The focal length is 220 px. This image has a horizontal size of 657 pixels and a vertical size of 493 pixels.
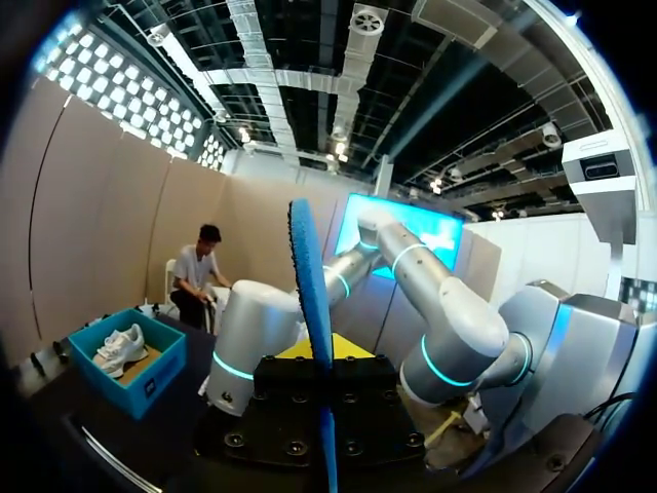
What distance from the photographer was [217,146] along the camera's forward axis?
19.921 feet

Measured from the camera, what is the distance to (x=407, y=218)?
5.641 ft

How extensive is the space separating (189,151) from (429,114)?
613.2 centimetres

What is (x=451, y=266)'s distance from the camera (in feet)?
5.295

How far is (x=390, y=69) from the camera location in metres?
2.783

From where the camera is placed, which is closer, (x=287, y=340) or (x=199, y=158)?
(x=287, y=340)

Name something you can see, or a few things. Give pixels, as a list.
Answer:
- insole (313, 339)

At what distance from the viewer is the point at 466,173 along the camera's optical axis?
15.021 feet

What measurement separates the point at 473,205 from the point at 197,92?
29.078ft

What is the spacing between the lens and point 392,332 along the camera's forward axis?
211.2 centimetres

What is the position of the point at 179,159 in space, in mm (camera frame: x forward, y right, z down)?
(1846, -1640, -1020)

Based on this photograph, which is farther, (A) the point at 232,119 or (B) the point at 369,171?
(B) the point at 369,171

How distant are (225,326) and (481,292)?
114.02 inches

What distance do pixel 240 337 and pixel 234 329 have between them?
13mm

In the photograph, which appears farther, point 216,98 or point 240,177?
point 216,98

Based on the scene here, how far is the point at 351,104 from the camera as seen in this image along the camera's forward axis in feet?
11.403

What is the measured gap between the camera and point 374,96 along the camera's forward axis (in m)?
3.669

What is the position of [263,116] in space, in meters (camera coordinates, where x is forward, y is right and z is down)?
(5.144, -1.809, -3.845)
